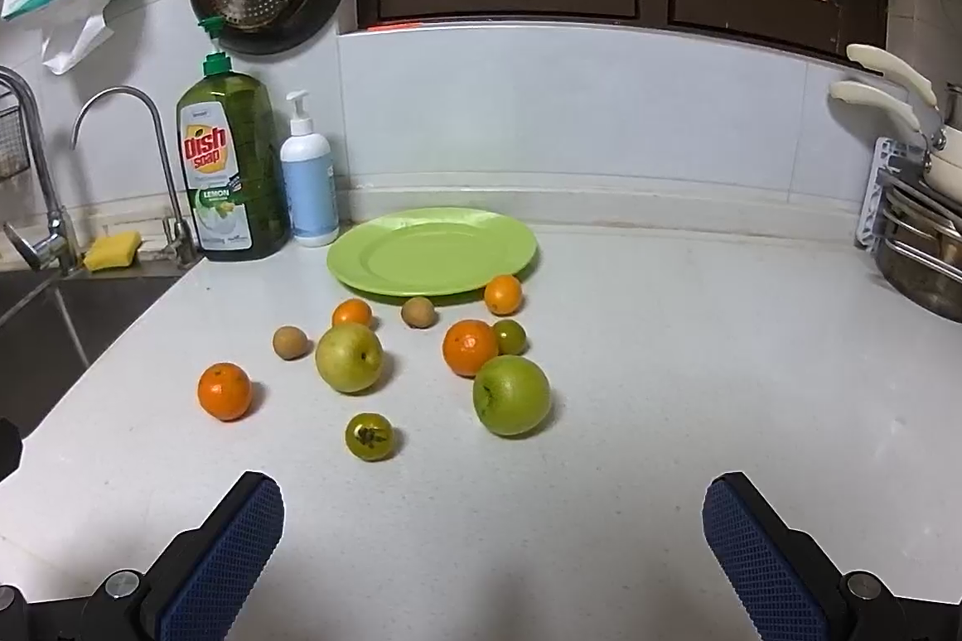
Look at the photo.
If the camera faces along -z, as in OpenGL, which would have the larger z coordinate, the green dish soap bottle at x=226, y=125 or the green apple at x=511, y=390?
Answer: the green apple
With zero at the image's left edge, would a horizontal ruler reading at the green apple exceed one at the green dish soap bottle at x=226, y=125?
Answer: yes
Left or right: which direction should I push the brownish kiwi-like fruit at x=290, y=341 to widen its gap from the photo's centre line?
Answer: left
If a card slides sideways across the lens and the green dish soap bottle at x=226, y=125 is still visible after the green apple is hidden, which side did the card come from, left or right?
Answer: right
